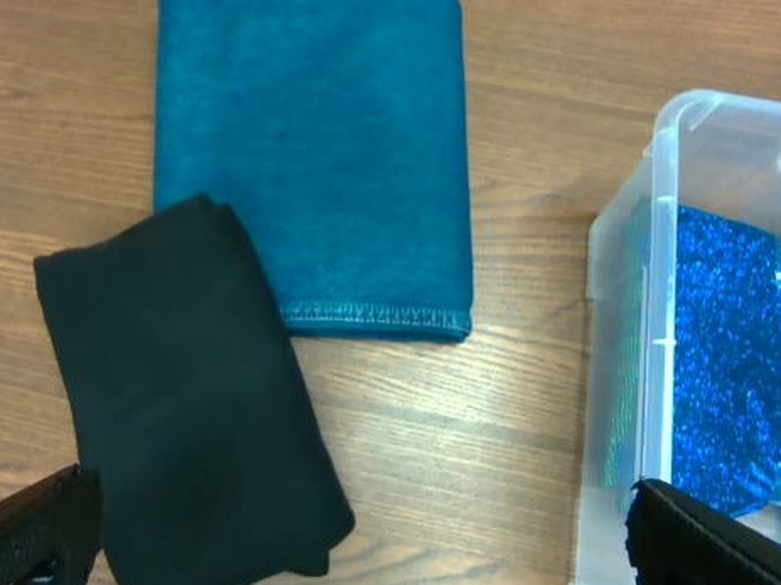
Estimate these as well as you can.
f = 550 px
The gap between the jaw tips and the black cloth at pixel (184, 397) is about 0.261 meters.
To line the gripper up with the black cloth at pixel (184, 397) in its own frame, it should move 0.108 meters left and 0.124 meters down.
